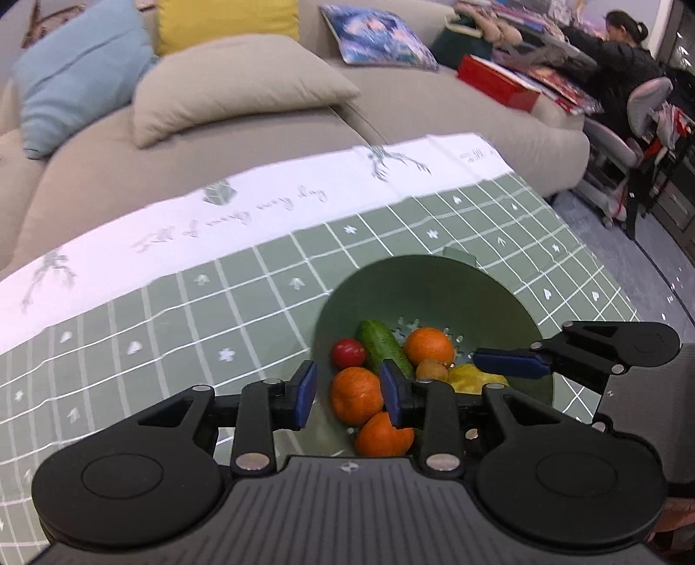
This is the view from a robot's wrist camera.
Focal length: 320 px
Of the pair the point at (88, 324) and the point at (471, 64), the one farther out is the point at (471, 64).
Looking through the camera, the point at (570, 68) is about 94.1 centimeters away.
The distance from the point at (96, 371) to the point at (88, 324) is 6.6 centimeters.
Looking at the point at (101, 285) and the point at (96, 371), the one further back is the point at (101, 285).
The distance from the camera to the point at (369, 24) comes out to 75.6 centimeters.
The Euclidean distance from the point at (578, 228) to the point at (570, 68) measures 76.9 centimeters.
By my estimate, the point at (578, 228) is 116.2 centimeters from the camera.
